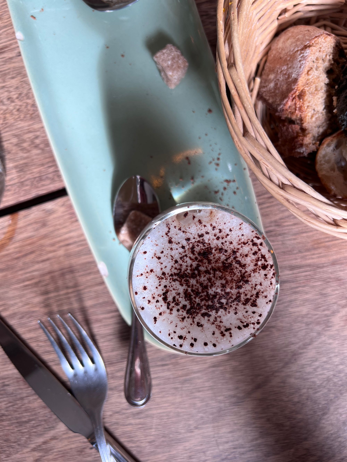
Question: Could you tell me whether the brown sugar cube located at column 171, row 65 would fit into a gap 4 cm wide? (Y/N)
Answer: Y

